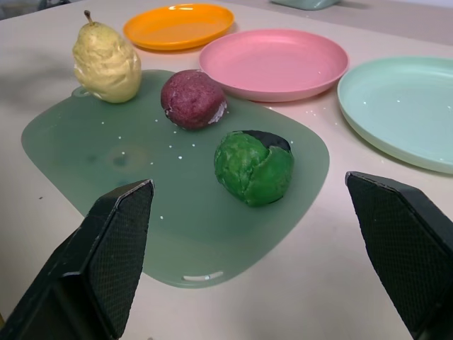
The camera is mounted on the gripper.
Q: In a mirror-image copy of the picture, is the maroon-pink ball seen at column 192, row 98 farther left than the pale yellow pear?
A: yes
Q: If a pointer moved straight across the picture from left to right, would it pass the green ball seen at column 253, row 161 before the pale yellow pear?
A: no
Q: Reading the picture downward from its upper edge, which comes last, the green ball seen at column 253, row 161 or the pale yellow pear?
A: the green ball
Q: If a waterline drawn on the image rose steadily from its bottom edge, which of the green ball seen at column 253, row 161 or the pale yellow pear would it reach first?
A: the green ball
